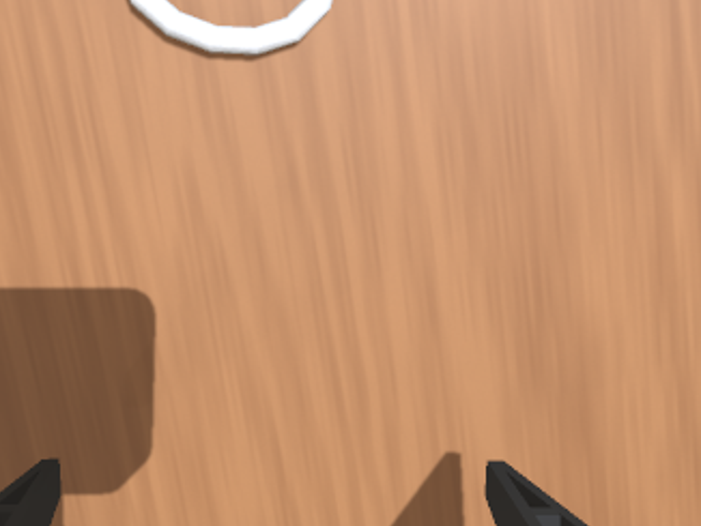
closest between the surface at (151, 78) and the surface at (489, 398) - The surface at (151, 78)
depth reading for the surface at (418, 157) - 6.9 inches
depth of the surface at (173, 295) - 7.0 inches
real distance the surface at (284, 329) to the surface at (418, 157) - 1.9 inches
depth at the surface at (222, 157) - 6.7 inches
